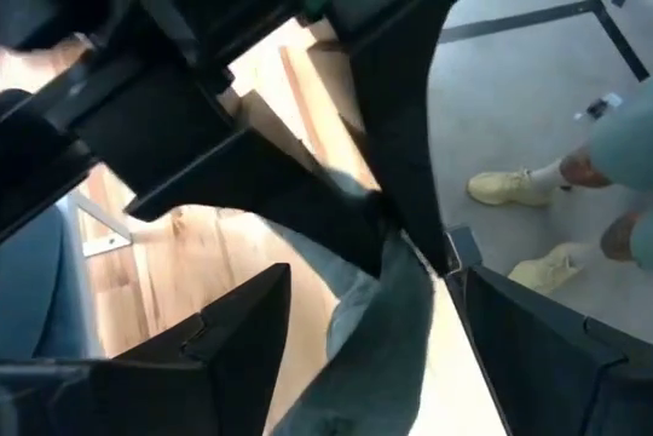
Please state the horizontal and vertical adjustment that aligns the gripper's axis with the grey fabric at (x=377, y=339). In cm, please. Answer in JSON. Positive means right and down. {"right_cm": -0.1, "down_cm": 0.7}
